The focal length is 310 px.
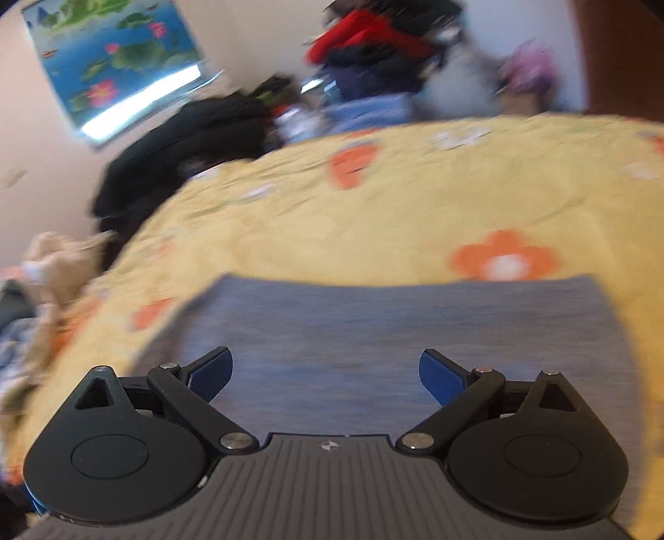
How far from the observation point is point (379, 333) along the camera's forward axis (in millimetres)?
243

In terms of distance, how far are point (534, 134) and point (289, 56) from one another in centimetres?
263.2

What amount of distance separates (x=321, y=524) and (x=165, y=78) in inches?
108.32

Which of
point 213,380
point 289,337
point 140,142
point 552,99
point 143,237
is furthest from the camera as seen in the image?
point 552,99

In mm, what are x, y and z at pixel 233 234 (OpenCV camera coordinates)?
(-149, -68, 463)

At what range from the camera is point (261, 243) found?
0.418 metres

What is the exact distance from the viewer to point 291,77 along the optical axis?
7.868 ft

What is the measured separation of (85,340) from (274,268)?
0.404 metres

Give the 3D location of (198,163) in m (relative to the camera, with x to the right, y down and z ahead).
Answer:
(-0.381, -0.334, 0.802)

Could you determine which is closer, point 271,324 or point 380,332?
point 380,332

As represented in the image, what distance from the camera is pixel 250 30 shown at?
214.0 cm

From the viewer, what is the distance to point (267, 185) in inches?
21.78

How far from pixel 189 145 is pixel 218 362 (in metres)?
0.870

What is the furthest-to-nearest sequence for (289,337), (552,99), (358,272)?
(552,99) > (358,272) > (289,337)

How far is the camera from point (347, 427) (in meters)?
0.194

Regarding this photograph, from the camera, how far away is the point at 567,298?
188mm

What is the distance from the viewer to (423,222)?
0.333 meters

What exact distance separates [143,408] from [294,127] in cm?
86.4

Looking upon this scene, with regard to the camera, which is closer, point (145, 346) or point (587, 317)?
point (587, 317)

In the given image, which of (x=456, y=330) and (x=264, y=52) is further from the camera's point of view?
(x=264, y=52)

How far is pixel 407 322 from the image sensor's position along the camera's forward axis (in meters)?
0.240

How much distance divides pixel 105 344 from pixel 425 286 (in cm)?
46.7

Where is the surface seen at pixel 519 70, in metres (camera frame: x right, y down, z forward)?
(1.127, -1.226, 1.252)
